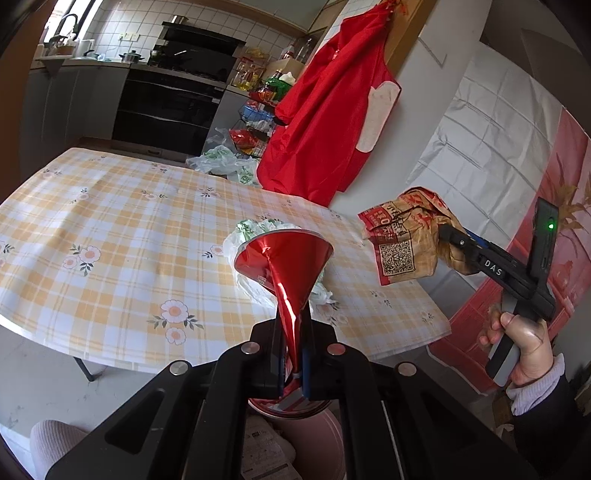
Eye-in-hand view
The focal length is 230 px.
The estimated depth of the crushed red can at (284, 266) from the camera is 97 millimeters.
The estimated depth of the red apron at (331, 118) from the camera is 668 millimeters.
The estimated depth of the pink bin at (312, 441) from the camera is 344 millimeters.
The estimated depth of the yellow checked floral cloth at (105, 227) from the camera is 310 millimeters.
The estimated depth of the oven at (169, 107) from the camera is 1508 millimeters.
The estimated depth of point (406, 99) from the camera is 691 millimeters.
